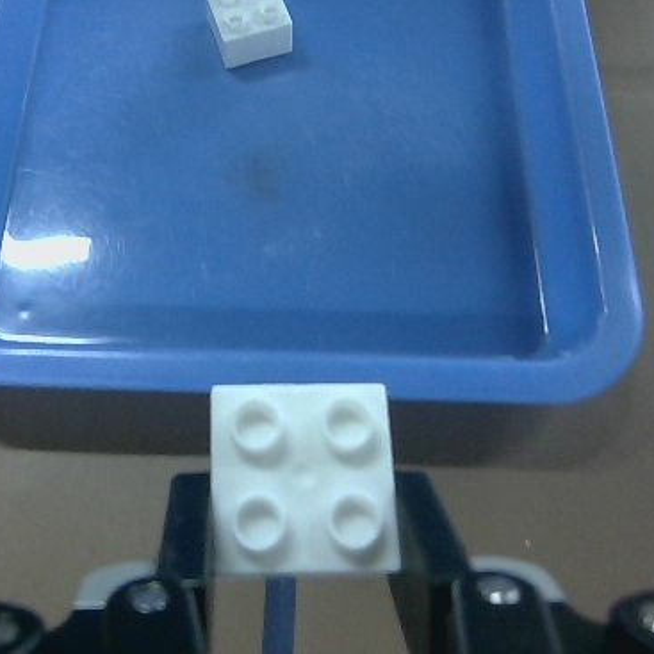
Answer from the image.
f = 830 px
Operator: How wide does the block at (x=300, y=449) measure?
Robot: I'd estimate 31 millimetres.
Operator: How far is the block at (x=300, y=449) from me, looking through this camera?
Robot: I'd estimate 146 millimetres.
